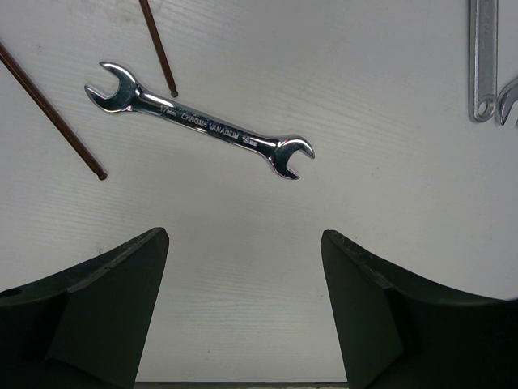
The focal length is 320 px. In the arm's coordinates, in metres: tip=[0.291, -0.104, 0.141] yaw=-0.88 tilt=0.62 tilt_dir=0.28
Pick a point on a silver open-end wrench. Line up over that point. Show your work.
Silver open-end wrench: at (200, 121)
Where the gripper would land: (208, 174)
Error right in the picture: about -0.005 m
Error up in the picture: about 0.043 m
Picture right, in the arm's axes = (cos(yaw), sin(yaw)) = (cos(-0.88), sin(-0.88)) = (0.637, -0.771)
Picture up, in the arm's axes = (-sin(yaw), cos(yaw)) = (0.771, 0.637)
Move = error right * picture right + error up * picture up = -0.005 * (0.637, -0.771) + 0.043 * (0.771, 0.637) = (0.030, 0.031) m
New position = tip + move = (0.291, -0.104) + (0.030, 0.031) = (0.321, -0.073) m
Distance to move = sqrt(0.030^2 + 0.031^2) = 0.043 m
Lined up before the move (within 0.02 m)? 0.043 >= 0.02, so no
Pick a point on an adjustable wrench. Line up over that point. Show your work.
Adjustable wrench: at (483, 61)
Where the gripper would land: (208, 174)
Error right in the picture: about 0.251 m
Error up in the picture: about 0.093 m
Picture right, in the arm's axes = (cos(yaw), sin(yaw)) = (cos(-0.88), sin(-0.88)) = (0.637, -0.771)
Picture up, in the arm's axes = (-sin(yaw), cos(yaw)) = (0.771, 0.637)
Move = error right * picture right + error up * picture up = 0.251 * (0.637, -0.771) + 0.093 * (0.771, 0.637) = (0.232, -0.134) m
New position = tip + move = (0.291, -0.104) + (0.232, -0.134) = (0.523, -0.238) m
Distance to move = sqrt(0.232^2 + (-0.134)^2) = 0.268 m
Lined up before the move (within 0.02 m)? 0.268 >= 0.02, so no
